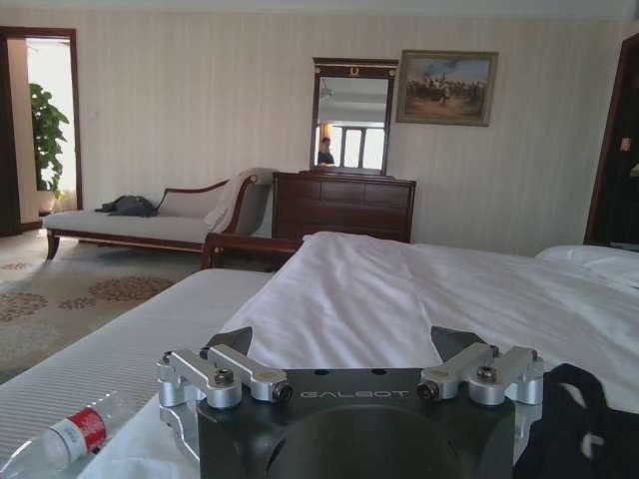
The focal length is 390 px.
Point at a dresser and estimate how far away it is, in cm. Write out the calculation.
Location: (314, 202)
Opposite edges: (273, 203), (412, 207)
Apparent size = sqrt((412 - 273)^2 + (207 - 203)^2) = 139 px
Physical size ≈ 114.4 cm
Depth = focal length * physical size / apparent size = 390 * 114.4 / 139 = 321.0 cm
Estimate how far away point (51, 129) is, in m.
4.482
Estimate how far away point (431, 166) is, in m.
3.562
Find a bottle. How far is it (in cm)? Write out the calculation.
Location: (70, 439)
Opposite edges: (57, 424), (78, 458)
Apparent size = sqrt((78 - 57)^2 + (458 - 424)^2) = 40 px
Physical size ≈ 5.9 cm
Depth = focal length * physical size / apparent size = 390 * 5.9 / 40 = 57.5 cm
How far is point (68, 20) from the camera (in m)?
3.768
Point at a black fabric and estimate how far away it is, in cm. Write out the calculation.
Location: (127, 205)
Opposite edges: (103, 204), (154, 207)
Apparent size = sqrt((154 - 103)^2 + (207 - 204)^2) = 51 px
Physical size ≈ 46.9 cm
Depth = focal length * physical size / apparent size = 390 * 46.9 / 51 = 358.6 cm
